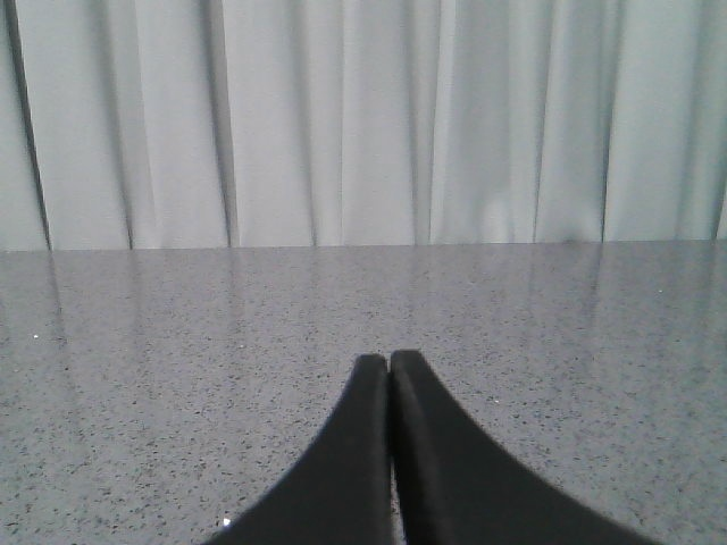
Distance of the surface at (648,385) from the lens? Report lengths in inches. Answer in JSON. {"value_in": 15.6}
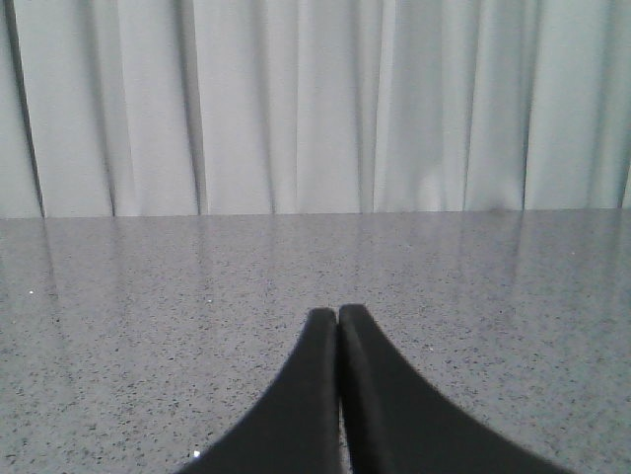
Distance of the surface at (433,424) from the lens? Report lengths in inches. Answer in JSON. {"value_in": 2.7}
